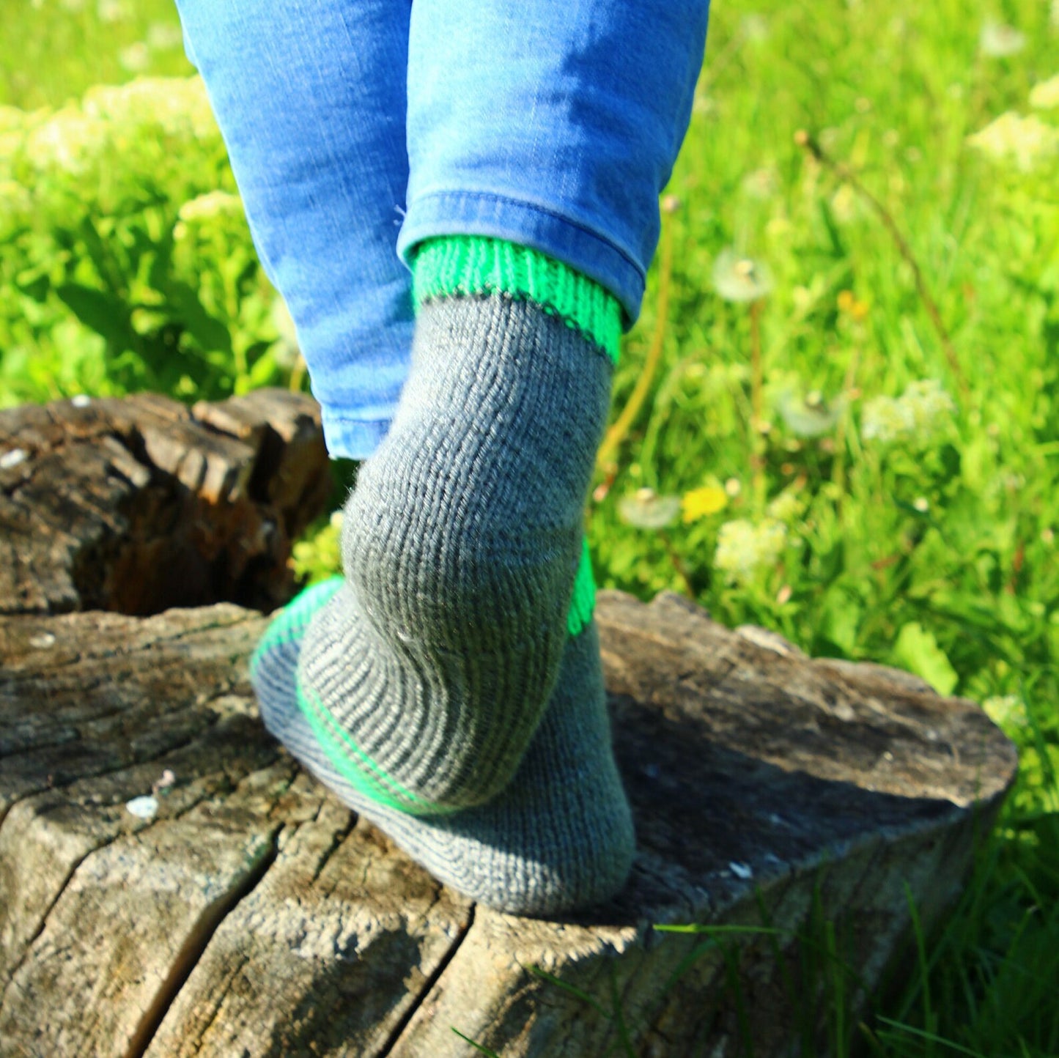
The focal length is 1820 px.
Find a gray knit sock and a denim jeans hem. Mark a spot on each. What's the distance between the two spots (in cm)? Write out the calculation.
Gray knit sock: at (459, 555), depth ≈ 75.7 cm
Denim jeans hem: at (528, 235), depth ≈ 74.8 cm
Difference across the image ≈ 13.5 cm
Depth difference = 75.7 - 74.8 = 0.9 cm
Straight-line distance = sqrt(difference across the image^2 + depth difference^2) = sqrt(13.5^2 + 0.9^2) = 13.5 cm
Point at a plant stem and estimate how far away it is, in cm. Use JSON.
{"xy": [898, 244], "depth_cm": 135.7}
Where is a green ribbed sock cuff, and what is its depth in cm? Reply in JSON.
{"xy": [516, 282], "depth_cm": 75.9}
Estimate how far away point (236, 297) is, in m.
1.465
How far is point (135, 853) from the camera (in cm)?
86.8
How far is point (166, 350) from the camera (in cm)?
146.0
